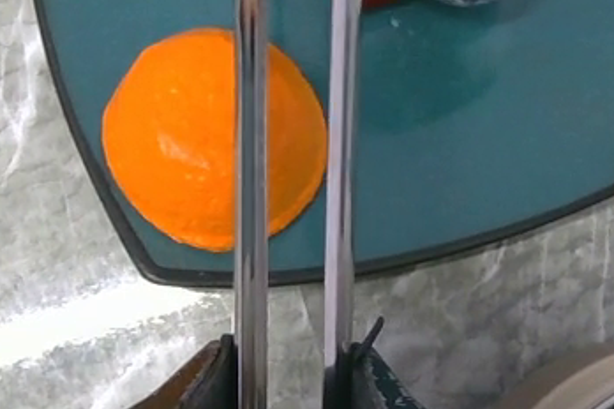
Tell me the along-axis distance from the gripper's tips to the teal plate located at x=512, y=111. Tell me briefly.
=> 8.7 cm.
Checking alignment with the teal plate: does the arm go left or right? Tell me briefly.
=> Looks like right.
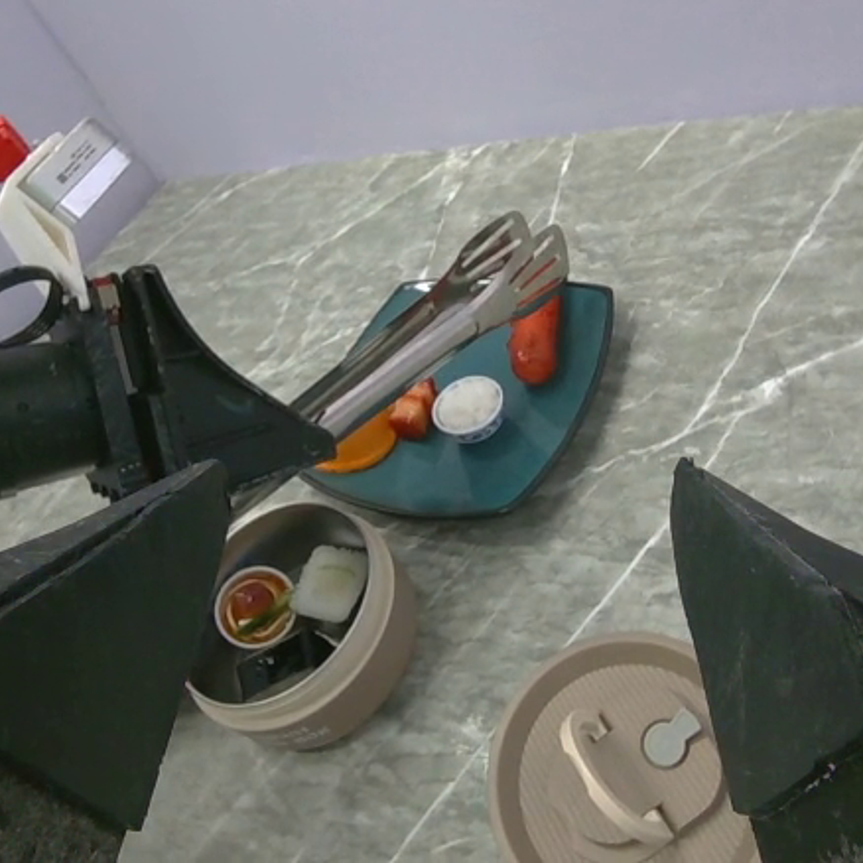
Tell me the along-axis distance from the gripper's tips to the teal plate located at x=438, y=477. Tell me briefly.
=> 16.3 cm.
Checking alignment with the teal plate: does the arm go left or right? Tell me briefly.
=> Looks like left.
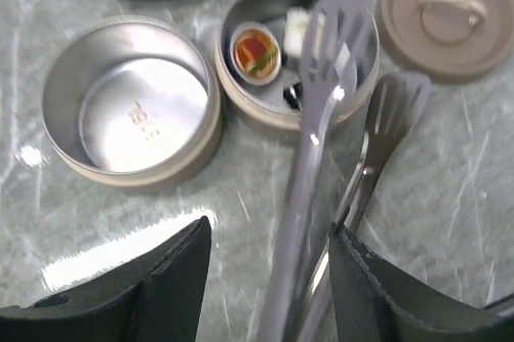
Tell me the along-axis distance from the gripper's tips to the brown lid located at x=446, y=8. Tell me briefly.
=> 23.7 cm.
Checking alignment with the brown lid located at x=446, y=8: does the arm go left or right? Tell me briefly.
=> Looks like right.
